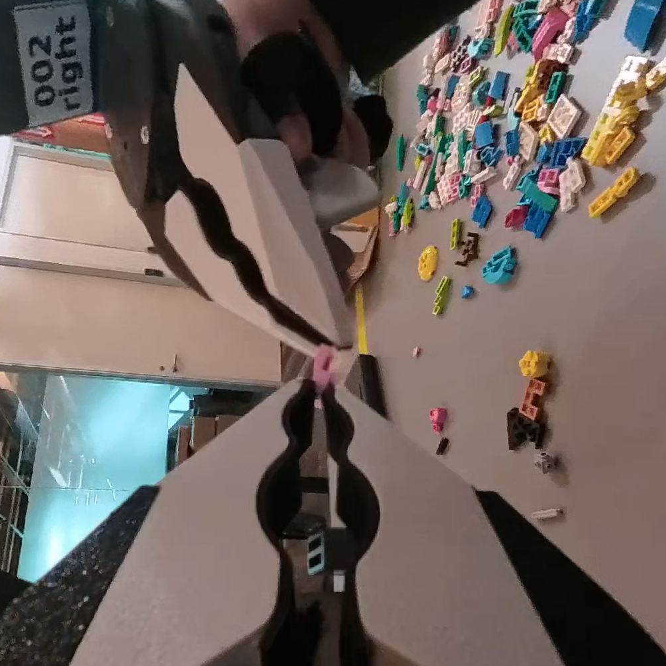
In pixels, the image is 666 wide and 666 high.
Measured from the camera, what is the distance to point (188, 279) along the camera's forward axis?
8.47 inches

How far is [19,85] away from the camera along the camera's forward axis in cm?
21.1

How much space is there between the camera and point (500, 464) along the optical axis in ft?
1.20

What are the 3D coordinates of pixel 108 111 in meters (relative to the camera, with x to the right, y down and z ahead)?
(-0.091, -0.085, 0.236)

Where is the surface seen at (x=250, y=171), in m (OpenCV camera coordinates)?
(-0.025, -0.043, 0.166)

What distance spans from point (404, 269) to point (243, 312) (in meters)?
0.41

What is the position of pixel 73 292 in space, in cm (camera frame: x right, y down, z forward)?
(-216.9, -28.2, 453.4)

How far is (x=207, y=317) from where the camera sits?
4.78 meters

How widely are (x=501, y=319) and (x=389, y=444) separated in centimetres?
31.0

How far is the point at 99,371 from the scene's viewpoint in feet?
13.58

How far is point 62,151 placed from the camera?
5.23 meters

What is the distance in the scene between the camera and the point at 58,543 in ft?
11.31

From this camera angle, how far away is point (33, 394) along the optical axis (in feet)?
13.10

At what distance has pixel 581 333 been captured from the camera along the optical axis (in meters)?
0.32
